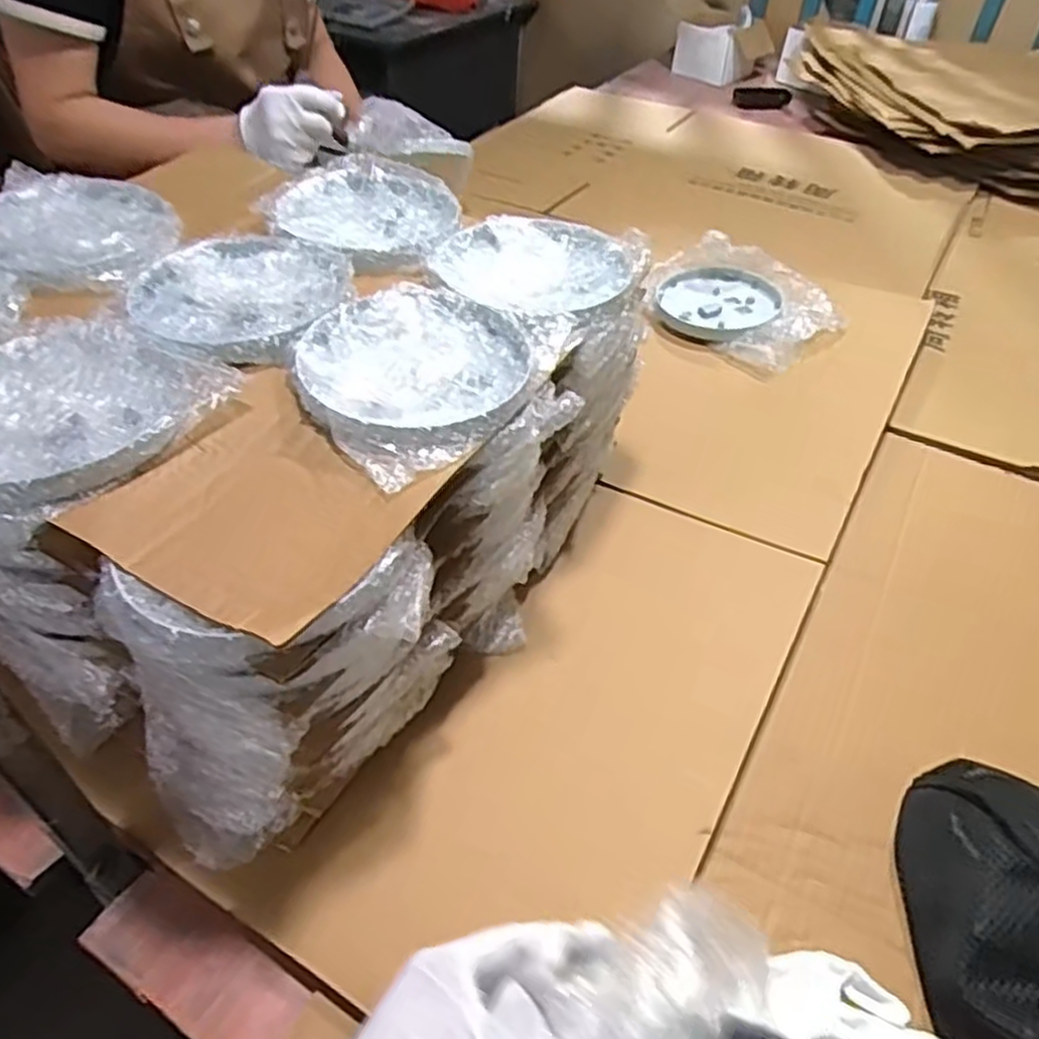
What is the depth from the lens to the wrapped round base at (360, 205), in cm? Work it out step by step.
Edge pixels: (262, 202), (460, 222)
Physical span parallel to the image plane ~ 15.3 cm
Span in pixels = sqrt((460 - 262)**2 + (222 - 202)**2) = 199 px
Focal length ~ 770 px
Depth = focal length * physical span / span in pixels = 770 * 15.3 / 199 = 59.2 cm
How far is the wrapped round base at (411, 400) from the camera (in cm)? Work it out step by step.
Edge pixels: (343, 454), (500, 313)
Physical span parallel to the image plane ~ 12.6 cm
Span in pixels = sqrt((500 - 343)**2 + (454 - 313)**2) = 211 px
Depth = focal length * physical span / span in pixels = 770 * 12.6 / 211 = 46.0 cm
